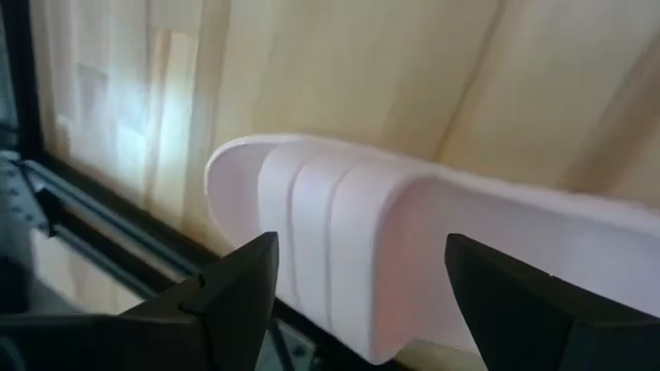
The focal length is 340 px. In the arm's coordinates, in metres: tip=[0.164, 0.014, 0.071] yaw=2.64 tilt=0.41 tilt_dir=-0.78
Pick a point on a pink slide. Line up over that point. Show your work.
Pink slide: at (363, 206)
Spot straight below the gripper: (379, 226)
Gap right in the picture ≈ -0.008 m
Gap up in the picture ≈ 0.006 m
Picture right, in the arm's axes = (cos(yaw), sin(yaw)) = (cos(2.64), sin(2.64)) = (-0.877, 0.481)
Picture up, in the arm's axes = (-sin(yaw), cos(yaw)) = (-0.481, -0.877)
Move = gap right * picture right + gap up * picture up = -0.008 * (-0.877, 0.481) + 0.006 * (-0.481, -0.877) = (0.004, -0.009) m
Goal = tip + move = (0.164, 0.014) + (0.004, -0.009) = (0.168, 0.005) m
Length of the move = sqrt(0.004^2 + (-0.009)^2) = 0.010 m
Already lined up (within 0.02 m)? 0.010 < 0.02, so yes
